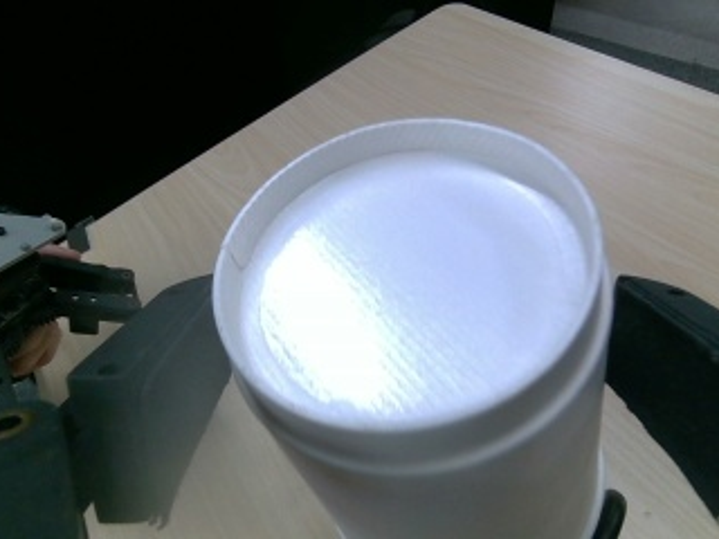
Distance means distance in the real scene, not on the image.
Euclidean point (650, 468)–point (333, 205) - 27 centimeters
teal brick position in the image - Teal brick not found
